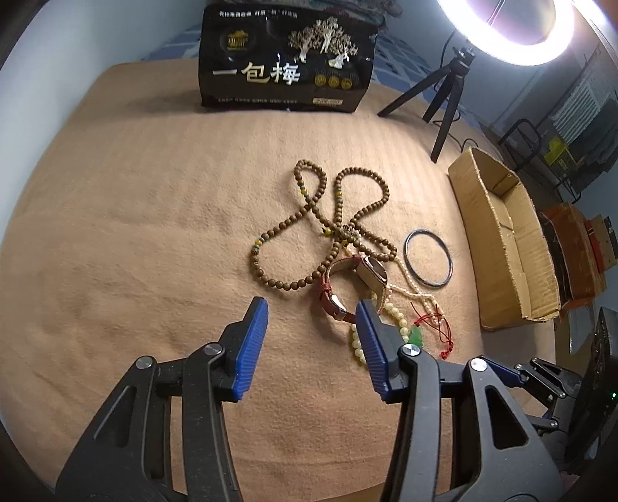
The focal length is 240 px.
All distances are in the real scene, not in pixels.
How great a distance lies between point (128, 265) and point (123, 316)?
45 mm

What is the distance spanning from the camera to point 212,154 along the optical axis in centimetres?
23.6

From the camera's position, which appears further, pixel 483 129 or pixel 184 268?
pixel 483 129

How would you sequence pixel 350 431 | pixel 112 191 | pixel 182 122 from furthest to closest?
pixel 182 122 > pixel 112 191 > pixel 350 431

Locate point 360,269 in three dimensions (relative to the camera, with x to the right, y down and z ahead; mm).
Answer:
(45, 23, 205)

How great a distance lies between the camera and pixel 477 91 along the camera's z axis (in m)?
1.240

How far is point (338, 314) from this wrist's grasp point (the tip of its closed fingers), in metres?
0.053

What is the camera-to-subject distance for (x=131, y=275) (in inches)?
6.41

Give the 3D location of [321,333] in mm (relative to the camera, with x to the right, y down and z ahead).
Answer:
(10, 73, 184)

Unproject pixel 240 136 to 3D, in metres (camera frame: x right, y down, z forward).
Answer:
(-0.083, -0.129, 0.257)

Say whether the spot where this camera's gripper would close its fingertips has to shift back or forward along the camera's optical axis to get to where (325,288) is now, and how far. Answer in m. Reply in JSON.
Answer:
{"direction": "forward", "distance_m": 0.048}

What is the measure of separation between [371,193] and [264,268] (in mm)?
150

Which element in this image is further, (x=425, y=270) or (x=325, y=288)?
(x=425, y=270)

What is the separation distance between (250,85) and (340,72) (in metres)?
0.124

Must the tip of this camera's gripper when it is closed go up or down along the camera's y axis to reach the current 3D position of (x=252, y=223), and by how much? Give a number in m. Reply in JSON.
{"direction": "up", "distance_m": 0.053}

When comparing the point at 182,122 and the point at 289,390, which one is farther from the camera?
the point at 182,122

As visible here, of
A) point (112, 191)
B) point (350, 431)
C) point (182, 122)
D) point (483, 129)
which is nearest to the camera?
point (350, 431)

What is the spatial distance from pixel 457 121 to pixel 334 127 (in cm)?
40.7

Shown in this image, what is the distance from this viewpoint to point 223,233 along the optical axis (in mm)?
202

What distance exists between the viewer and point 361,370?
177 millimetres

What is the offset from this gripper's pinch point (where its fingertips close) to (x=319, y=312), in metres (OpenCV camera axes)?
(0.008, 0.022, 0.060)

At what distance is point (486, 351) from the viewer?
0.209m

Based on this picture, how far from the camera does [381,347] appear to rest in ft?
0.263

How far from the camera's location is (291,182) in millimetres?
243

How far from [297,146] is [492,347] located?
0.354 m

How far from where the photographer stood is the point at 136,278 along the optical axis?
0.163 metres

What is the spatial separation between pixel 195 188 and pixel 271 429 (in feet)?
0.746
